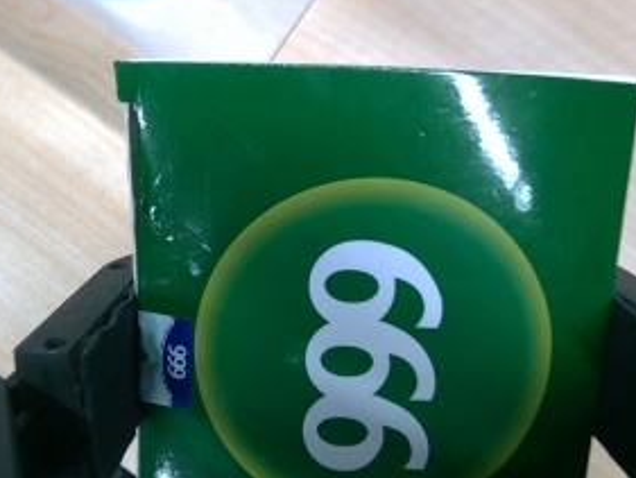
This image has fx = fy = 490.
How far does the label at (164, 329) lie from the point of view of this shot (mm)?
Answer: Roughly 79 mm.
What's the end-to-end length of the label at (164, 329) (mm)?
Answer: Roughly 15 mm.
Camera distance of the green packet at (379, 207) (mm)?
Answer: Roughly 73 mm.
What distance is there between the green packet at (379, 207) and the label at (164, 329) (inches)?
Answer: Roughly 1.5 in.
